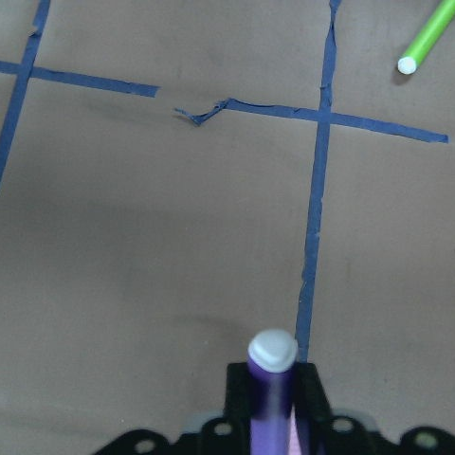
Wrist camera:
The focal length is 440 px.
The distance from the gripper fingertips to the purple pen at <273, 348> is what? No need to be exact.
1 inch.
